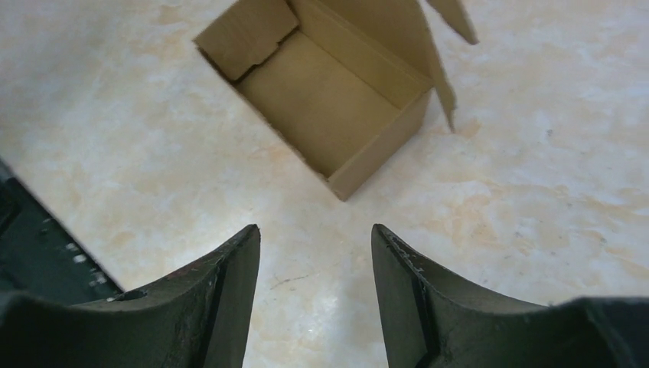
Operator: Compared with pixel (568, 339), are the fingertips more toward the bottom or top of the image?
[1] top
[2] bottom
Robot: 1
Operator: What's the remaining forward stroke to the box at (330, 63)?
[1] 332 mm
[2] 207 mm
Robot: 2
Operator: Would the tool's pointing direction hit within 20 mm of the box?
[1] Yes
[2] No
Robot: 2
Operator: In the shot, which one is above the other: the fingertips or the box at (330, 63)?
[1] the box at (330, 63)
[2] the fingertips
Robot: 1
